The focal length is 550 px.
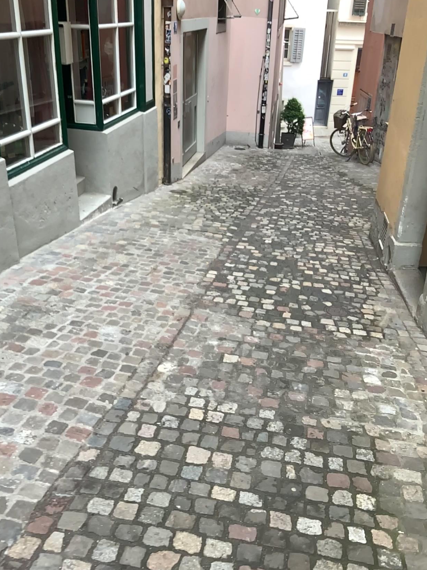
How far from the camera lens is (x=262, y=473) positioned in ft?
7.71

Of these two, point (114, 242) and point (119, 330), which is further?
point (114, 242)

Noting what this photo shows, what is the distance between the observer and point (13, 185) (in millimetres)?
4281

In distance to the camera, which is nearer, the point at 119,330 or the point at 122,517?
the point at 122,517

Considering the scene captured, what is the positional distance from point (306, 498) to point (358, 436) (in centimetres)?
53

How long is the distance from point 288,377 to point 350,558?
49.1 inches

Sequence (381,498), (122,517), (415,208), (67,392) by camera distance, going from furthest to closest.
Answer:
(415,208) > (67,392) > (381,498) > (122,517)

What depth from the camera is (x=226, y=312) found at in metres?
3.86

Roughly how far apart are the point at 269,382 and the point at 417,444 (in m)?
0.82

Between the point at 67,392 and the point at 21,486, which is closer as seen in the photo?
the point at 21,486

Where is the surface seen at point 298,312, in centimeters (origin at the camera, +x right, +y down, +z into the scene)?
(61, 19, 394)

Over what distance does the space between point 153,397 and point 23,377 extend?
69 centimetres

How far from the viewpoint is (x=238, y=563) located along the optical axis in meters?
1.88

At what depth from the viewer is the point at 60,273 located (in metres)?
4.22

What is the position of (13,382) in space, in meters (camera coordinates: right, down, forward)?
(-1.02, 0.50, 2.82)

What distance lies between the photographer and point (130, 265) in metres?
4.48

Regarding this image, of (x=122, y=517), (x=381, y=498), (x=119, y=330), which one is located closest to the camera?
(x=122, y=517)

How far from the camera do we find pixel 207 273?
4460 millimetres

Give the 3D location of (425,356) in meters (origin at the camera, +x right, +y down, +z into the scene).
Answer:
(1.32, 0.44, 3.45)

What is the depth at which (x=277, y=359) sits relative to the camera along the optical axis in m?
3.31

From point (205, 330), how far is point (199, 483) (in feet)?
4.62

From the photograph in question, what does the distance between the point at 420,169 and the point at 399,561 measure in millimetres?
3364

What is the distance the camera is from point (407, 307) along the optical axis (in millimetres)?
4167
